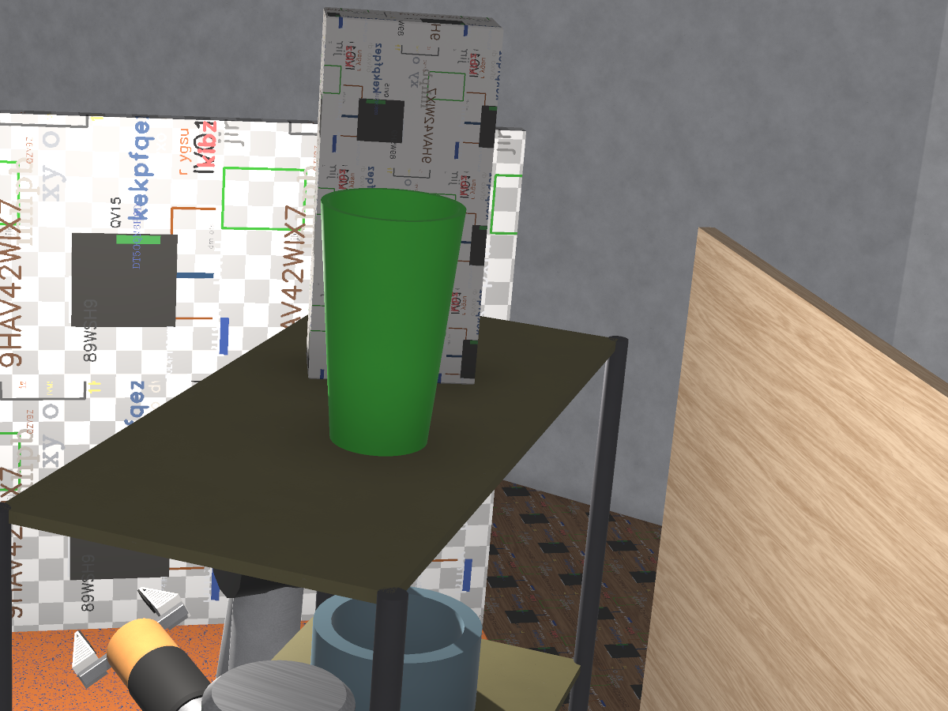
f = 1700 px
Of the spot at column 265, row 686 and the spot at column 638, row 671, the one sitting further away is the spot at column 638, row 671.
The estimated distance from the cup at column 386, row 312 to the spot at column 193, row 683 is 0.8m.
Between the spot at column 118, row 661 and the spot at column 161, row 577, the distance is 0.4m.
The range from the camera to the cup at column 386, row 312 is 0.7m.
